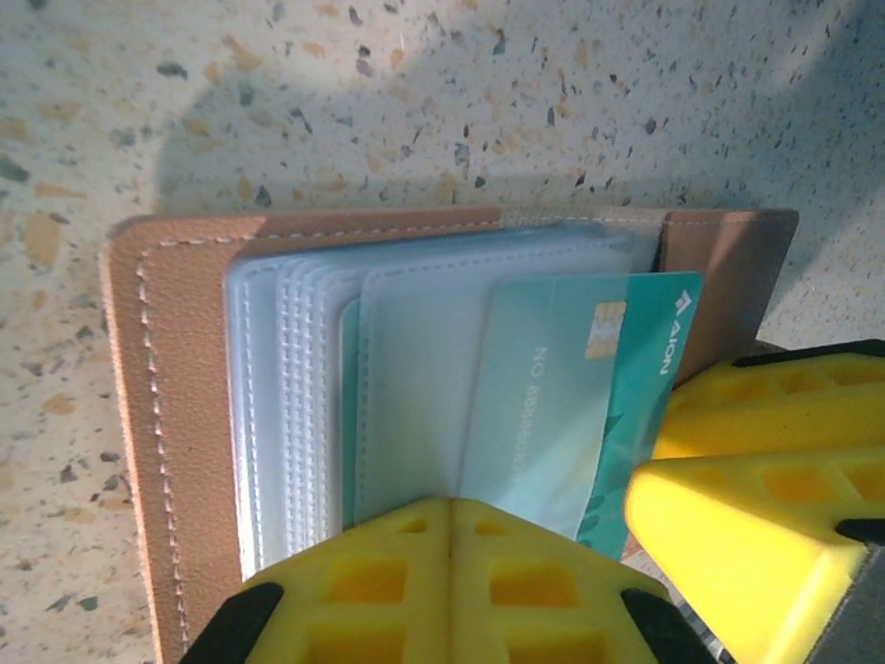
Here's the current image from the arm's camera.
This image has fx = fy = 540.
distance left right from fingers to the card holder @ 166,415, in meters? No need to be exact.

Left 0.04m

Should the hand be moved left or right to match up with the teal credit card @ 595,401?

Right

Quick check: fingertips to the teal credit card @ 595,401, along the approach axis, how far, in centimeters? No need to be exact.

2cm

